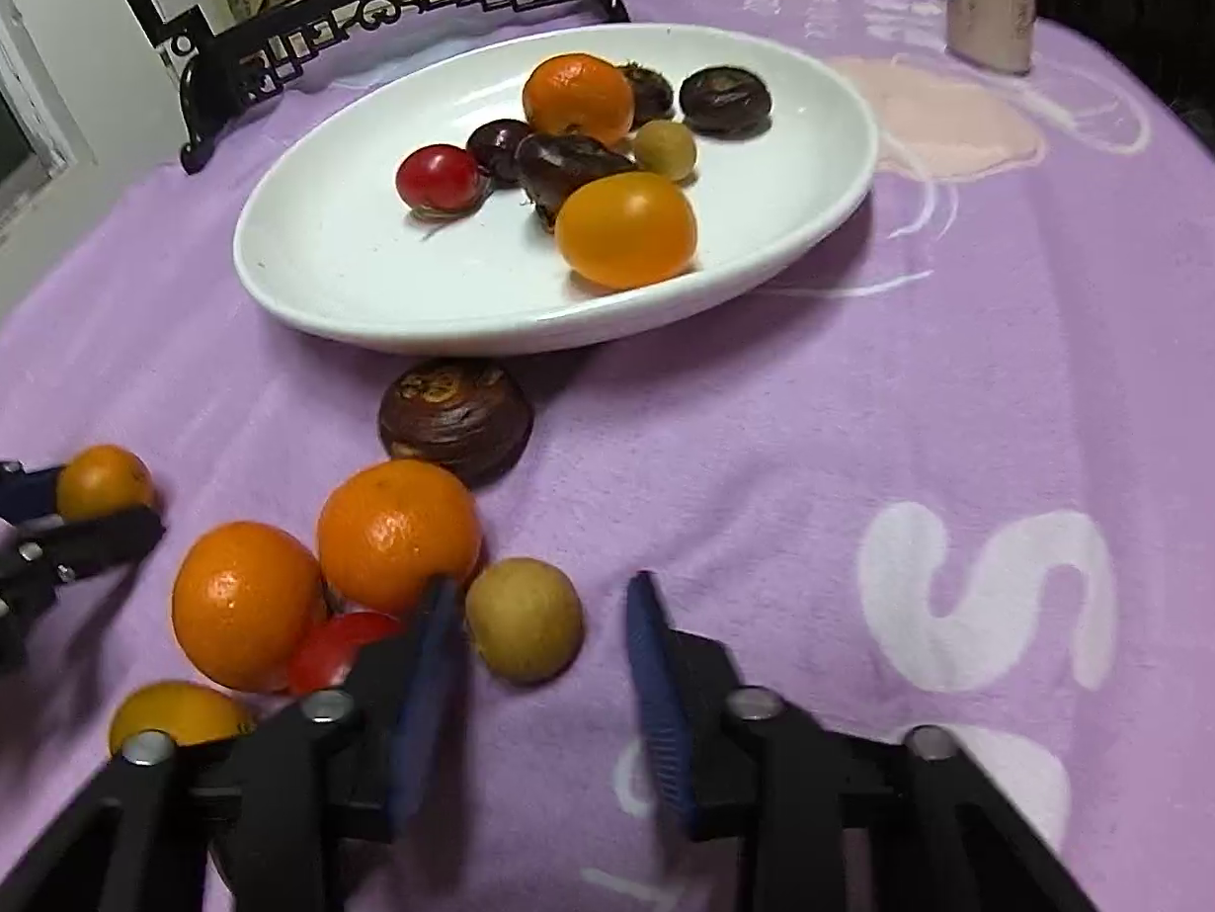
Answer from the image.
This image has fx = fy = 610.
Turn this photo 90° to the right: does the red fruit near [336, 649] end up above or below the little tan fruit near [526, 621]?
Above.
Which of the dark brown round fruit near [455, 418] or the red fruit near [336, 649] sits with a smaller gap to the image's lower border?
The red fruit.
